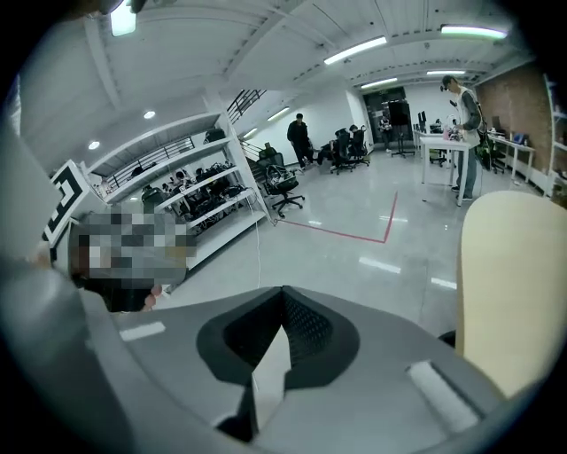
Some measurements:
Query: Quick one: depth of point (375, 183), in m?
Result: 2.237
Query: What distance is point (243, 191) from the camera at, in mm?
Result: 2082
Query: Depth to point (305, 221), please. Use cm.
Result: 192.4
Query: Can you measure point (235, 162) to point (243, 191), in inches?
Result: 22.7
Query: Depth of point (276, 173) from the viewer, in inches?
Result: 96.4
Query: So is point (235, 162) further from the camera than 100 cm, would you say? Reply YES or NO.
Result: YES
